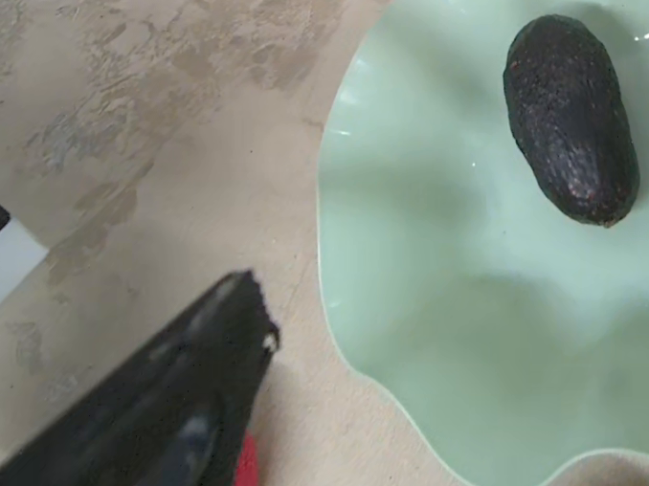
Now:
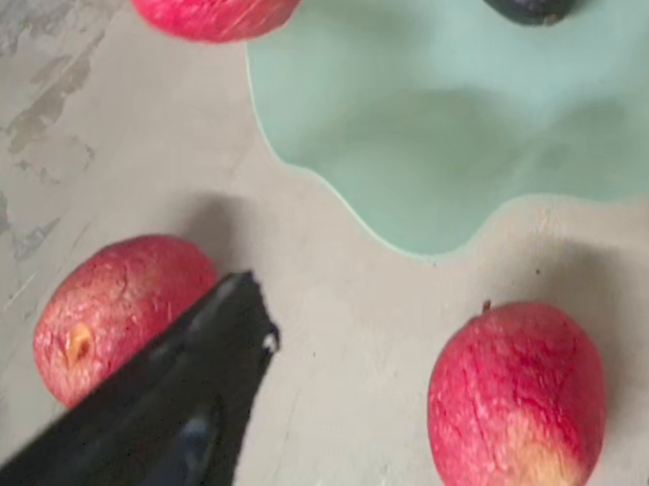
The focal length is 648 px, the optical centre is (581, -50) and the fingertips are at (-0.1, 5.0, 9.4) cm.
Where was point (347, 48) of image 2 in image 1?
[407, 229]
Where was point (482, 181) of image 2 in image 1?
[546, 409]
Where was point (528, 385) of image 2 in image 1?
out of view
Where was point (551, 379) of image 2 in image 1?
out of view
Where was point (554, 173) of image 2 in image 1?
[618, 402]
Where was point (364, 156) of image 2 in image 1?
[428, 367]
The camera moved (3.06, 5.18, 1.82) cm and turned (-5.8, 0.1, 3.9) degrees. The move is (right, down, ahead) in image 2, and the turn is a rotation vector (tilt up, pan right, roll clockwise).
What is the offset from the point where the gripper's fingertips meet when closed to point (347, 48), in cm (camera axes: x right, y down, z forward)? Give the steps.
In image 1: (407, 229)
Lens distortion: small, but non-square pixels can throw off triangulation
Depth by eye: about 27.5 cm
Right of the camera: about -9.9 cm
Down from the camera: about 3.9 cm
Offset = (right, down, depth) - fingertips = (-9.9, 3.9, 27.5) - (-0.1, 5.0, 9.4) = (-9.8, -1.1, 18.1) cm
Between the fingers? no
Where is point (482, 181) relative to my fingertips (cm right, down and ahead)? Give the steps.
In image 1: (546, 409)
Lens distortion: small, but non-square pixels can throw off triangulation
Depth by eye: about 22.3 cm
Right of the camera: about -3.4 cm
Down from the camera: about 7.5 cm
Offset = (right, down, depth) - fingertips = (-3.4, 7.5, 22.3) - (-0.1, 5.0, 9.4) = (-3.3, 2.5, 12.9) cm
Between the fingers? no
